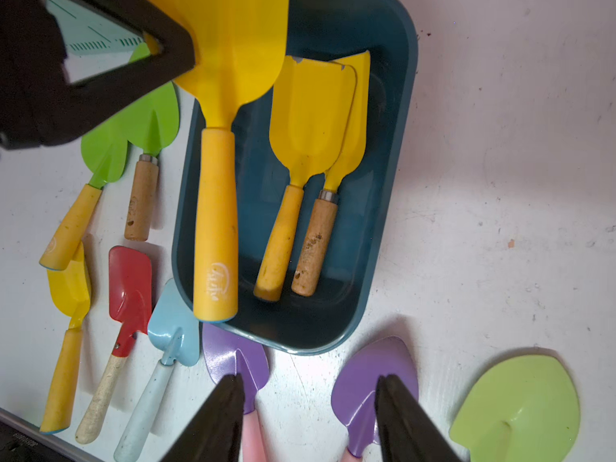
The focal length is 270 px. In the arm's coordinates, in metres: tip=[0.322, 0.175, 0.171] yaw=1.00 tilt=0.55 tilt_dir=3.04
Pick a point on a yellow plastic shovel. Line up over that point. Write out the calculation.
Yellow plastic shovel: at (313, 84)
Where the gripper would land: (355, 317)
Gap right in the image ≈ -0.039 m
Gap up in the image ≈ 0.173 m
Image right, in the arm's axes = (cos(yaw), sin(yaw)) = (cos(1.00), sin(1.00)) = (0.540, 0.841)
Image up, in the arm's axes = (-sin(yaw), cos(yaw)) = (-0.841, 0.540)
Move = gap right × image right + gap up × image up = -0.039 × (0.540, 0.841) + 0.173 × (-0.841, 0.540) = (-0.167, 0.061) m
Target = tip + move = (0.322, 0.175) + (-0.167, 0.061) = (0.155, 0.236) m
Length of the move = √((-0.167)² + 0.061²) = 0.178 m
Lined up to begin with (within 0.02 m)? 0.178 ≥ 0.02, so no
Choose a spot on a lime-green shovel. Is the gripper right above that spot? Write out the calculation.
Lime-green shovel: at (515, 426)
Where the gripper would land: (355, 317)
Gap right in the image ≈ 0.120 m
Gap up in the image ≈ -0.086 m
Image right, in the arm's axes = (cos(yaw), sin(yaw)) = (cos(1.00), sin(1.00)) = (0.540, 0.841)
Image up, in the arm's axes = (-sin(yaw), cos(yaw)) = (-0.841, 0.540)
Move = gap right × image right + gap up × image up = 0.120 × (0.540, 0.841) + (-0.086) × (-0.841, 0.540) = (0.137, 0.054) m
Target = tip + move = (0.322, 0.175) + (0.137, 0.054) = (0.459, 0.229) m
Length of the move = √(0.137² + 0.054²) = 0.147 m
Lined up (within 0.02 m)? 0.147 ≥ 0.02, so no
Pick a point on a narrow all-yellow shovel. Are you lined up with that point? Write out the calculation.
Narrow all-yellow shovel: at (68, 283)
Where the gripper would land: (355, 317)
Gap right in the image ≈ -0.362 m
Gap up in the image ≈ 0.001 m
Image right, in the arm's axes = (cos(yaw), sin(yaw)) = (cos(1.00), sin(1.00)) = (0.540, 0.841)
Image up, in the arm's axes = (-sin(yaw), cos(yaw)) = (-0.841, 0.540)
Move = gap right × image right + gap up × image up = -0.362 × (0.540, 0.841) + 0.001 × (-0.841, 0.540) = (-0.196, -0.304) m
Target = tip + move = (0.322, 0.175) + (-0.196, -0.304) = (0.126, -0.129) m
Length of the move = √((-0.196)² + (-0.304)²) = 0.362 m
Lined up (within 0.02 m)? 0.362 ≥ 0.02, so no
